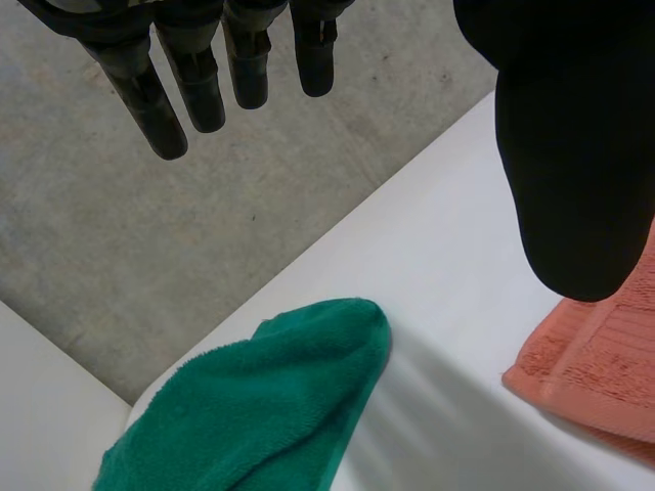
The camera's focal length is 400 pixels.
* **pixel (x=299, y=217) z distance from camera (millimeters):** 691
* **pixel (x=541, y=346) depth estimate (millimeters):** 231
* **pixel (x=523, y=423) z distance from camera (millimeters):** 207
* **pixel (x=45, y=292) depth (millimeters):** 605
